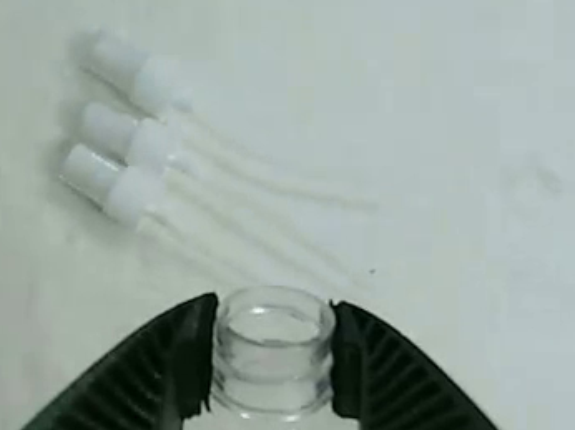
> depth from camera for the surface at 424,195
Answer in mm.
Around 354 mm.
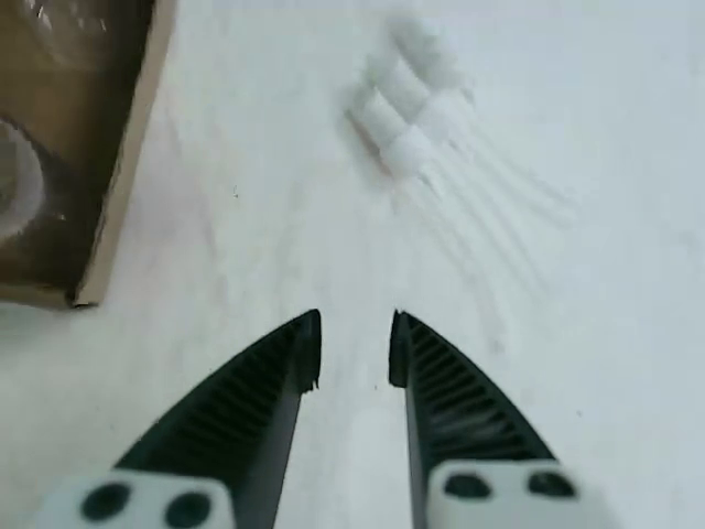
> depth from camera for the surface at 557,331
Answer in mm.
Around 275 mm.
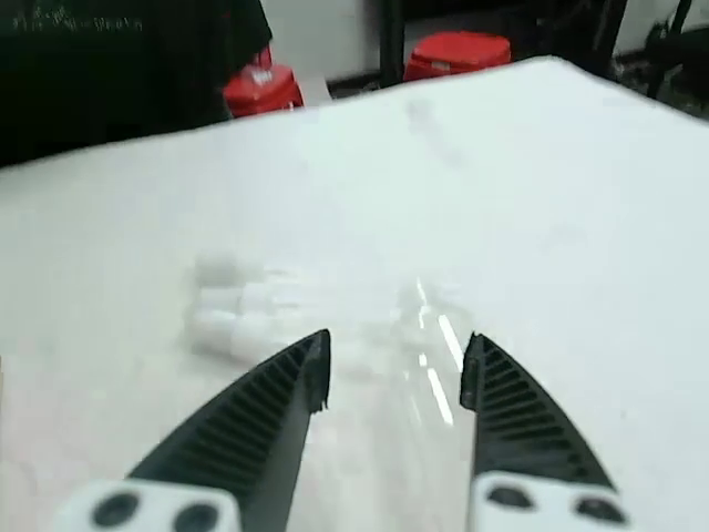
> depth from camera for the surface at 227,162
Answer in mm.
Around 381 mm.
